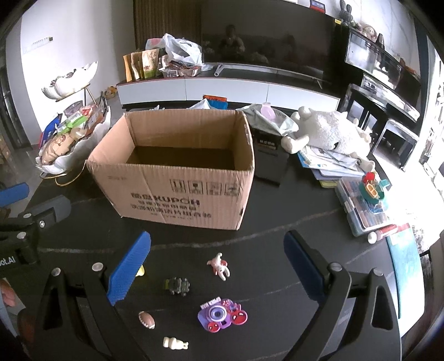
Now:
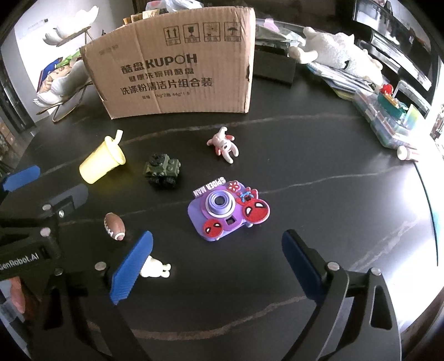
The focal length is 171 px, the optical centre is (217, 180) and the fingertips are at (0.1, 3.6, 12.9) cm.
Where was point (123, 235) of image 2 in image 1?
[154, 326]
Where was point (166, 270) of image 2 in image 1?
[186, 345]
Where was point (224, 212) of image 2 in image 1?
[220, 319]
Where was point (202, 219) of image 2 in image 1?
[206, 322]
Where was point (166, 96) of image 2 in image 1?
[171, 217]
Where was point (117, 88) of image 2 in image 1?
[126, 202]
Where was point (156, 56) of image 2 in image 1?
[163, 195]
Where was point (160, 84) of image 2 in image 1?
[167, 210]
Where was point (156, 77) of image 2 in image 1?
[163, 206]
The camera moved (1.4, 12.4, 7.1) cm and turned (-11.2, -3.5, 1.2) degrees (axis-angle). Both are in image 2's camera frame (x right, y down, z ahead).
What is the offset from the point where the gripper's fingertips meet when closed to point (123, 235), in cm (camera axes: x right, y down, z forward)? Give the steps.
In image 1: (154, 326)
Lens distortion: too large to triangulate
Depth ≈ 14.1 cm
Right of the camera ≈ -9.1 cm
Down from the camera ≈ 5.3 cm
Offset = (right, down, depth) - fingertips = (-9.1, 5.3, 14.1) - (0.1, 3.6, 12.9) = (-9.2, 1.7, 1.2) cm
Between the fingers? no
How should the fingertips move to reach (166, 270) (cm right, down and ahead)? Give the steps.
In image 1: (186, 345)
Lens distortion: too large to triangulate
Depth ≈ 12.5 cm
Right of the camera ≈ -4.3 cm
Down from the camera ≈ 7.5 cm
Offset = (right, down, depth) - fingertips = (-4.3, 7.5, 12.5) - (0.1, 3.6, 12.9) = (-4.4, 3.9, -0.4) cm
Between the fingers? no
